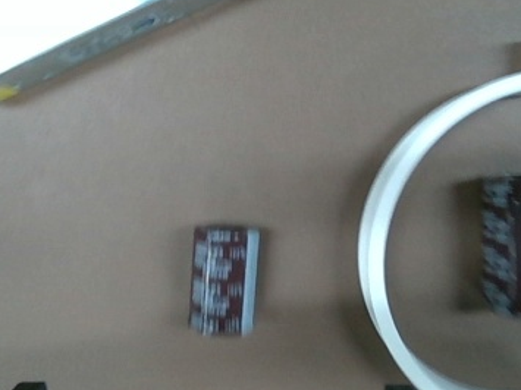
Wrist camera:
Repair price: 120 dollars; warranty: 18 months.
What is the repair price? 120 dollars
I'm about to grab the capacitor seen at [225, 282]. How wide is it? 3.0cm.
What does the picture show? A slightly blurry view of a brown surface with a small dark printed cylinder, part of a white ring and another dark printed object at the right edge.
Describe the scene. A small dark brown cylinder with pale markings and a light stripe lies on a plain brown surface. To the right is part of a white ring, with a similar dark printed object inside it at the image edge. A metallic-looking edge beside a bright white area crosses the top left corner.
Check the length of the capacitor seen at [225, 282]. 5.0cm.
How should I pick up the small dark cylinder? Gently grip it by its sides.
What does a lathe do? A lathe spins a workpiece so a cutting tool can shape it.
